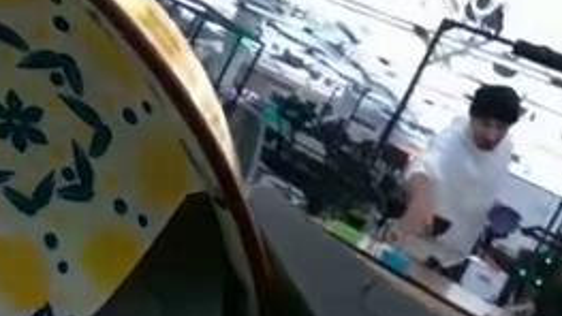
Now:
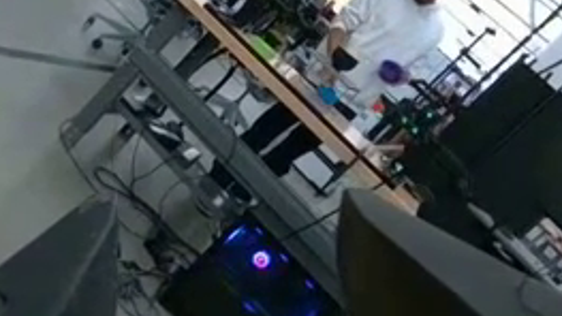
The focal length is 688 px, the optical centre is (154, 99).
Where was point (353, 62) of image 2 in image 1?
[446, 224]
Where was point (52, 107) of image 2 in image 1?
out of view
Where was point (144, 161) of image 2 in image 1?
out of view
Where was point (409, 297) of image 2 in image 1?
on the gripper
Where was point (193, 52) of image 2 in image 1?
hidden
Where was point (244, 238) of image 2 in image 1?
out of view
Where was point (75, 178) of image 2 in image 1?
out of view
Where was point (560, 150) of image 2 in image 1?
out of view
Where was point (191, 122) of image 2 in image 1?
out of view
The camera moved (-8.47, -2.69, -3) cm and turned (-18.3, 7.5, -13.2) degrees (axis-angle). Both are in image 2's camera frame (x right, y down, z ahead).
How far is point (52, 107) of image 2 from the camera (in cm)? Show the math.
Match in image 1: out of view, so can't triangulate
Estimated depth ~ 306.7 cm
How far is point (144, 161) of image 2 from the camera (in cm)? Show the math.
Match in image 1: out of view, so can't triangulate
Estimated depth ~ 310.5 cm
